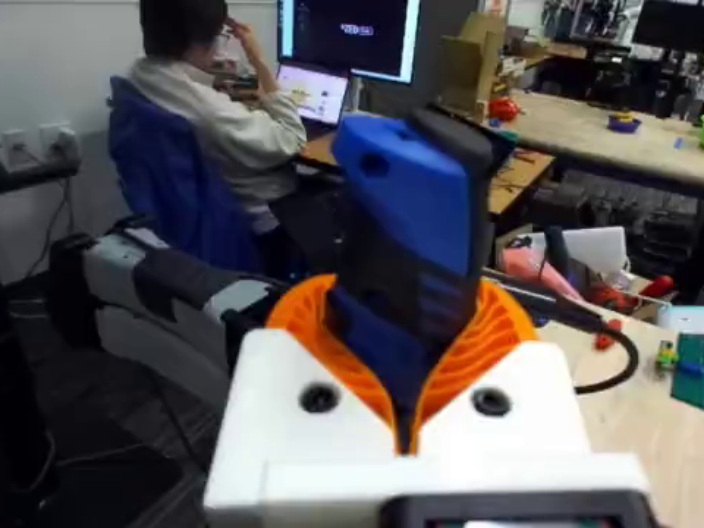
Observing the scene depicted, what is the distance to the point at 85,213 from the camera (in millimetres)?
2330

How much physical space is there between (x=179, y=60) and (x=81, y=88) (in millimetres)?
824

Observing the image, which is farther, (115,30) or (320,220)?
(115,30)

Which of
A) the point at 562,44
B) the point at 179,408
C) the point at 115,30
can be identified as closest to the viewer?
the point at 179,408

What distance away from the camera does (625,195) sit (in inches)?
123.32

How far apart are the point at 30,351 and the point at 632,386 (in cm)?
200.4

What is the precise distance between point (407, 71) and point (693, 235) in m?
1.63

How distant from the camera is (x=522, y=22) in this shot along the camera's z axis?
481.2 centimetres

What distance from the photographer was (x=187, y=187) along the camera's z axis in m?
1.52

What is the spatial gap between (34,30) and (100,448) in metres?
1.44

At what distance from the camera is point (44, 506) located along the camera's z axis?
145.4cm

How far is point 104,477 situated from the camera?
5.060 ft

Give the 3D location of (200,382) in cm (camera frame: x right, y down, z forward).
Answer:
(-12.9, 10.1, 47.0)

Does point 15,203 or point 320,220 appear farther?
point 15,203

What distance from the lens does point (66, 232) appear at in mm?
2295

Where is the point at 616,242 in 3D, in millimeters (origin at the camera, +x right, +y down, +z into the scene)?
(529, -42, 1039)

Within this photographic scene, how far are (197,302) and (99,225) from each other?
87.01 inches

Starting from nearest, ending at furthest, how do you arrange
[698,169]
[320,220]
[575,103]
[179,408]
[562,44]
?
1. [320,220]
2. [179,408]
3. [698,169]
4. [575,103]
5. [562,44]

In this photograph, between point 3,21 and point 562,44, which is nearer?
point 3,21

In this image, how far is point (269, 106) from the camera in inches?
65.48

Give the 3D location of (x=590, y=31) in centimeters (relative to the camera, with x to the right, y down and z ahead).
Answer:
(192.3, -188.1, 418.5)

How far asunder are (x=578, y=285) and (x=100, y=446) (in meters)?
1.42

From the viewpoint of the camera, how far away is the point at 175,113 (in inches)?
57.49
